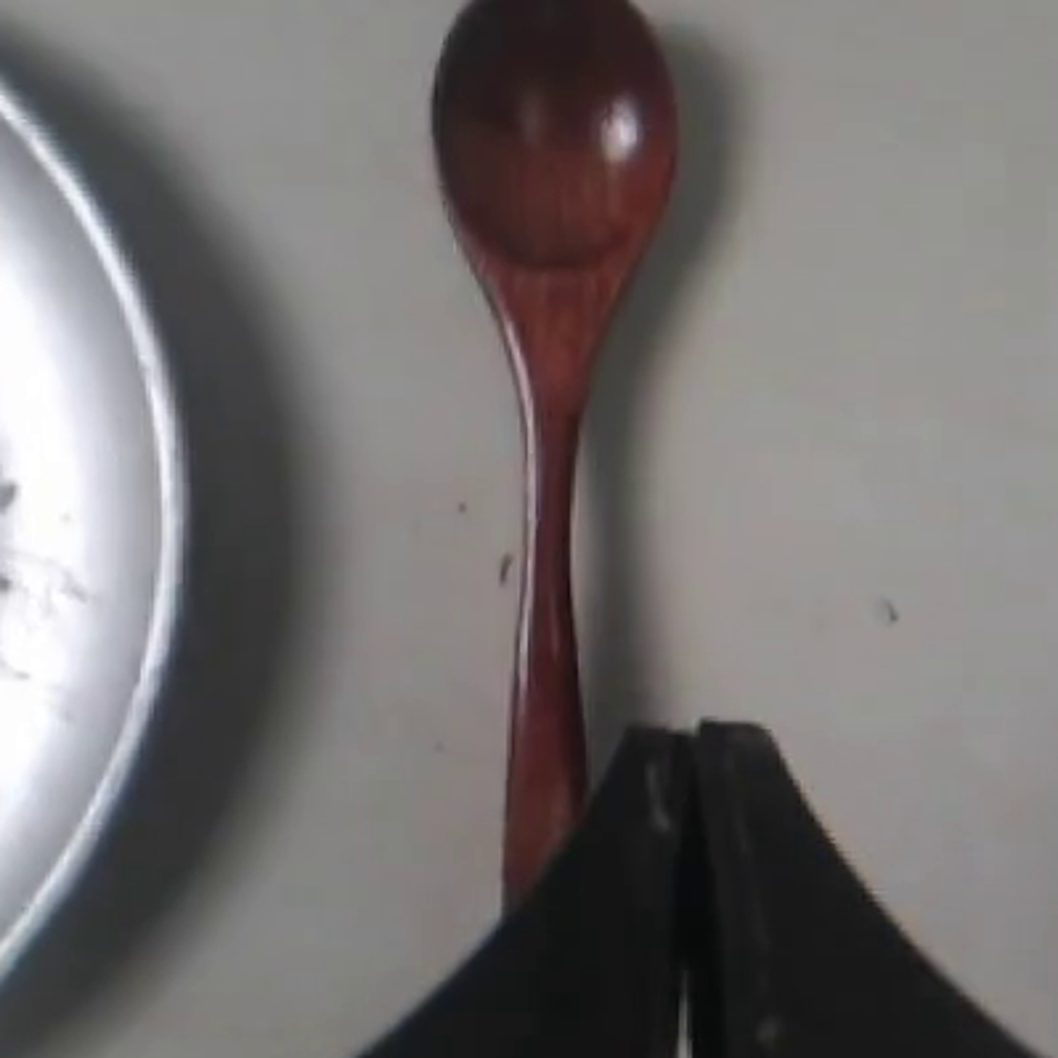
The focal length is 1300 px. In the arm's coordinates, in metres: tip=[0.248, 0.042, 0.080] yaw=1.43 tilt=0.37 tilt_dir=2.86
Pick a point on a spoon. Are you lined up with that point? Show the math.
Spoon: pixel (552, 94)
Spot straight below the gripper: (657, 669)
Error right in the picture: about -0.019 m
Error up in the picture: about 0.093 m
Picture right, in the arm's axes = (cos(yaw), sin(yaw)) = (cos(1.43), sin(1.43)) = (0.140, 0.990)
Picture up, in the arm's axes = (-sin(yaw), cos(yaw)) = (-0.990, 0.140)
Move = error right * picture right + error up * picture up = -0.019 * (0.140, 0.990) + 0.093 * (-0.990, 0.140) = (-0.095, -0.006) m
Goal = tip + move = (0.248, 0.042) + (-0.095, -0.006) = (0.153, 0.036) m
Length of the move = sqrt((-0.095)^2 + (-0.006)^2) = 0.095 m
Lined up (within 0.02 m)? 0.095 >= 0.02, so no
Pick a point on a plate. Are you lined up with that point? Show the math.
Plate: pixel (22, 497)
Spot straight below the gripper: (657, 669)
Error right in the picture: about -0.102 m
Error up in the picture: about 0.026 m
Picture right, in the arm's axes = (cos(yaw), sin(yaw)) = (cos(1.43), sin(1.43)) = (0.140, 0.990)
Picture up, in the arm's axes = (-sin(yaw), cos(yaw)) = (-0.990, 0.140)
Move = error right * picture right + error up * picture up = -0.102 * (0.140, 0.990) + 0.026 * (-0.990, 0.140) = (-0.040, -0.097) m
Goal = tip + move = (0.248, 0.042) + (-0.040, -0.097) = (0.208, -0.055) m
Length of the move = sqrt((-0.040)^2 + (-0.097)^2) = 0.105 m
Lined up (within 0.02 m)? 0.105 >= 0.02, so no
